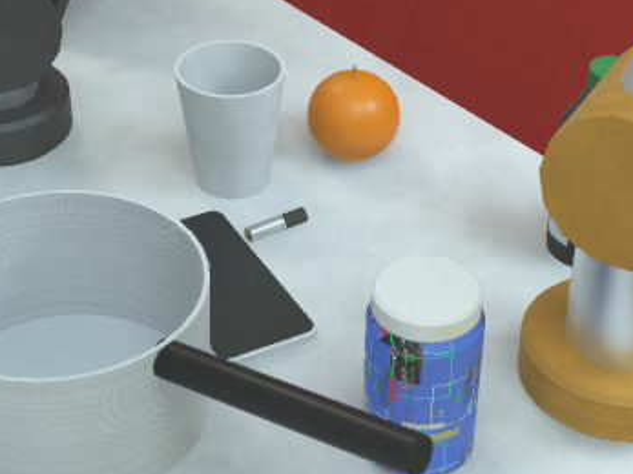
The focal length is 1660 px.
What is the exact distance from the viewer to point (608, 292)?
93.1cm

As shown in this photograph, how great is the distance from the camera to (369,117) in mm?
1151

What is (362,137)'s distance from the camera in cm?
115.5

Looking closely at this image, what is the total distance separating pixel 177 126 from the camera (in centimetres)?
122.3

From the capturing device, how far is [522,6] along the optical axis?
5.303 feet

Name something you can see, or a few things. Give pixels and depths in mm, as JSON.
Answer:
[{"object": "pot", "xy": [83, 316], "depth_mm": 1043}, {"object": "jar", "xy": [425, 354], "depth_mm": 872}, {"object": "cup", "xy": [230, 121], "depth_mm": 1102}]

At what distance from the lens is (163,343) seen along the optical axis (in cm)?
88.3

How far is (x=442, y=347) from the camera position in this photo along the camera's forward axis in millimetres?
874

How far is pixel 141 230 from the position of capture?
0.994 m
